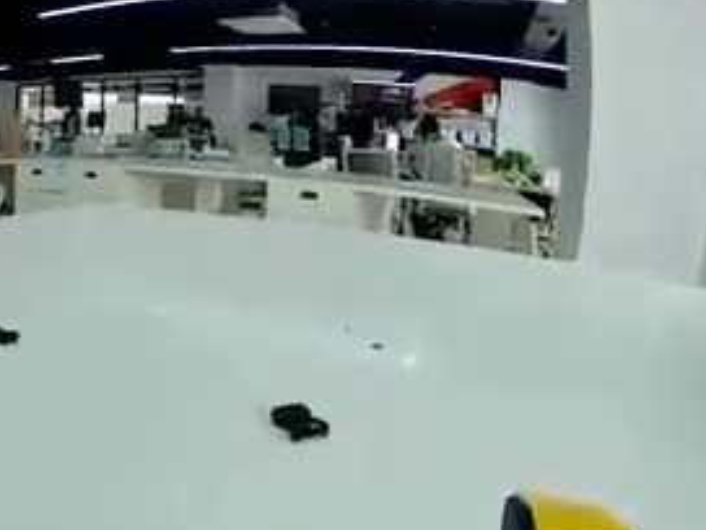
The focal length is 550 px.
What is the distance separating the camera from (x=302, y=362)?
1.167 ft

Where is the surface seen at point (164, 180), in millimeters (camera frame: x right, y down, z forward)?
(-1027, -476, 2895)

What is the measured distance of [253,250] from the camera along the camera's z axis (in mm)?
702

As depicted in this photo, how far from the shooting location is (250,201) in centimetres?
332.2

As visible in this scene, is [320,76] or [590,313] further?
[320,76]

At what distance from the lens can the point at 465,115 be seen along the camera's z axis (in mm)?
5557

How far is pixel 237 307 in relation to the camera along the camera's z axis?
459 millimetres

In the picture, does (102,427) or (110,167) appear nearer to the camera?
(102,427)

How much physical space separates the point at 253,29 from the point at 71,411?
16.970 feet

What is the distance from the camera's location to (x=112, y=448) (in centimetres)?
22.3

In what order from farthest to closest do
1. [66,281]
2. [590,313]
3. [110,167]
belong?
[110,167], [590,313], [66,281]

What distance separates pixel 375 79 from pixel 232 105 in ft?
4.795

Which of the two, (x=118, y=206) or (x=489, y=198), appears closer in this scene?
(x=118, y=206)

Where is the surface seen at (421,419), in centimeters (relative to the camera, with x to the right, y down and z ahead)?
(4.1, 8.4, 29.8)

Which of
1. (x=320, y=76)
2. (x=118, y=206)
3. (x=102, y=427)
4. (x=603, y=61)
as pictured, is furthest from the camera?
(x=320, y=76)

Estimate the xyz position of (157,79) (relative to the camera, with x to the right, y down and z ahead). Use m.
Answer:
(-1.779, -1.792, 4.782)

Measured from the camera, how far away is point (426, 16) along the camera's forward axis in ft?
17.170

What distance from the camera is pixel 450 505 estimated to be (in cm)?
22.1

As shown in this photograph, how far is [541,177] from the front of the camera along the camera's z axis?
492.0 cm

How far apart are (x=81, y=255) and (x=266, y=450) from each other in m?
0.443

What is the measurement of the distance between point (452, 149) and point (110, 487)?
4296mm

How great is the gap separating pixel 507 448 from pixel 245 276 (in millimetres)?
361

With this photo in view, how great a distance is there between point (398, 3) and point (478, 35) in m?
1.018
